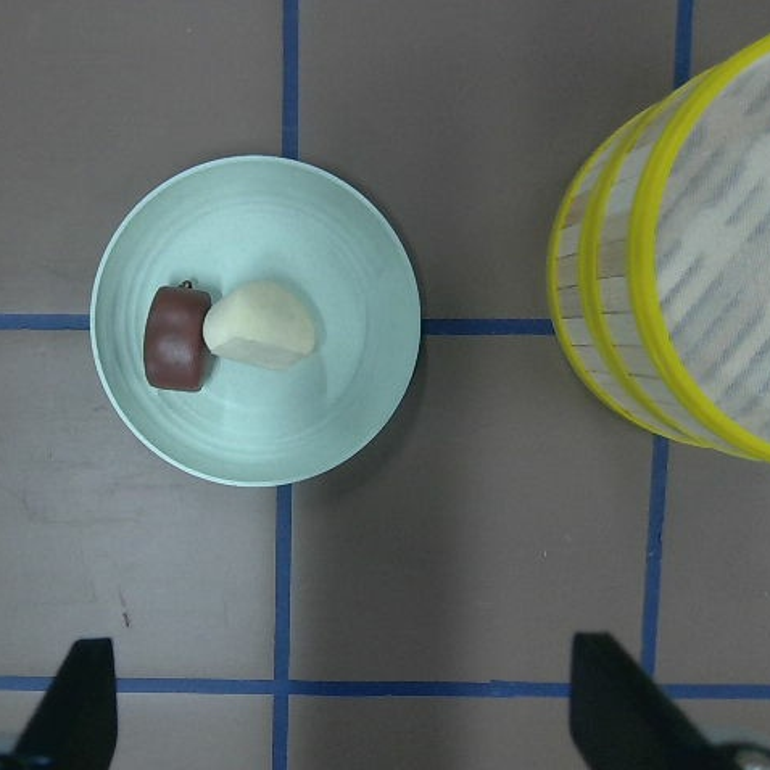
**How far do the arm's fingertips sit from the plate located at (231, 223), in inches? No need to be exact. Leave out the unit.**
14

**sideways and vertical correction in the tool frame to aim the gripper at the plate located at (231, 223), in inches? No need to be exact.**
left: 2, up: 5

